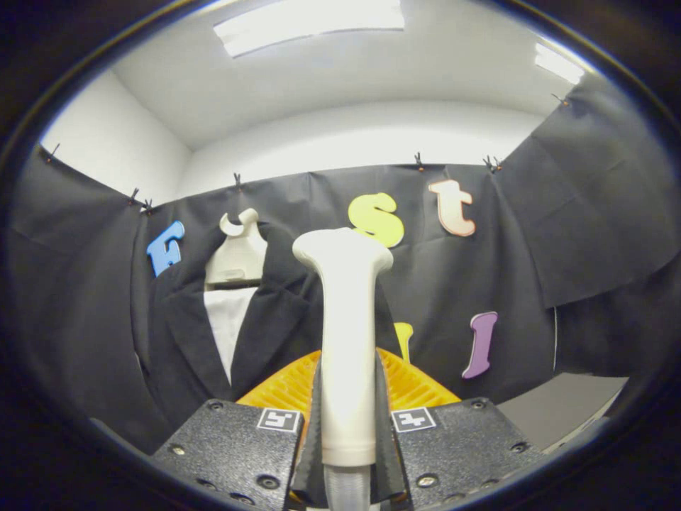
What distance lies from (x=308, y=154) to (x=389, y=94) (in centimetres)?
104.4

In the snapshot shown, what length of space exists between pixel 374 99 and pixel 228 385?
2.17 metres

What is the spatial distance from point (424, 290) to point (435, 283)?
5.2cm

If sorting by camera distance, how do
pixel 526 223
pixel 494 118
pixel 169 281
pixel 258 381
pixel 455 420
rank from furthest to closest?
pixel 494 118, pixel 526 223, pixel 169 281, pixel 258 381, pixel 455 420

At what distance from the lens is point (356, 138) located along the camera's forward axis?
4.229 ft

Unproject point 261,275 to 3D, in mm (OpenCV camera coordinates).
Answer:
(-115, 33, 322)

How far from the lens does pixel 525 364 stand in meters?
0.62

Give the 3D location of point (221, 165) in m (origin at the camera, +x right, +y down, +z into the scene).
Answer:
(-0.987, -0.857, 1.612)

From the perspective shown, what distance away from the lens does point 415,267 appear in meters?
0.79

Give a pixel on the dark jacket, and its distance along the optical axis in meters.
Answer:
(203, 341), 0.262 meters

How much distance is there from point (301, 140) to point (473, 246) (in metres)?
1.37

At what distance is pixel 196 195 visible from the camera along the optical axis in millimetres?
983

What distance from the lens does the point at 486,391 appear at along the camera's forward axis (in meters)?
0.65

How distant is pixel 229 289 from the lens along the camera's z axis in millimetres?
317

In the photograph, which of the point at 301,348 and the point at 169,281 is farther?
the point at 169,281

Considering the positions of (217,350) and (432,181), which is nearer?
(217,350)

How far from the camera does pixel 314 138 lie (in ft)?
4.68

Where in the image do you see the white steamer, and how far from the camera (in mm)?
(345, 333), 119 mm

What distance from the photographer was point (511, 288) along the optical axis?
2.429 ft
